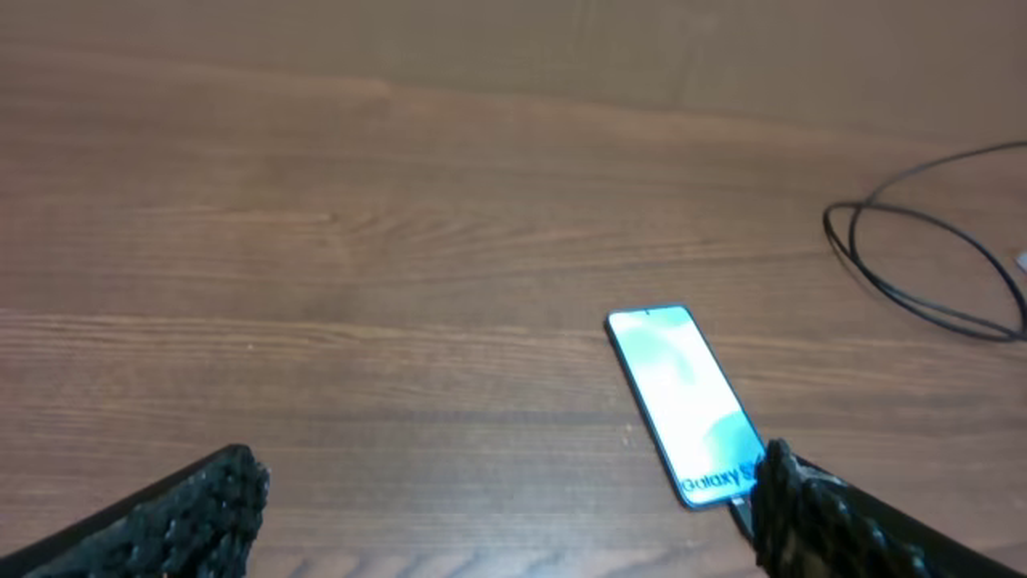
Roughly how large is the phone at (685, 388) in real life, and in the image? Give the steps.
Actual size ≈ 15.6 cm
Edge pixels: (651, 307), (731, 496)
Size in pixels = √((731 − 651)² + (496 − 307)²) = 205 px
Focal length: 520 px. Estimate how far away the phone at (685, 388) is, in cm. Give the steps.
Depth = focal length × actual size ÷ size in pixels = 520 × 15.6 ÷ 205 = 39.6 cm
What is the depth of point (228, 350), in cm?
36.6
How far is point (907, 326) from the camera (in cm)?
48.3
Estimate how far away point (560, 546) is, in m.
0.312
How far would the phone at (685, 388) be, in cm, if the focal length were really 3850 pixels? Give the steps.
Depth = focal length × actual size ÷ size in pixels = 3850 × 15.6 ÷ 205 = 293.0 cm
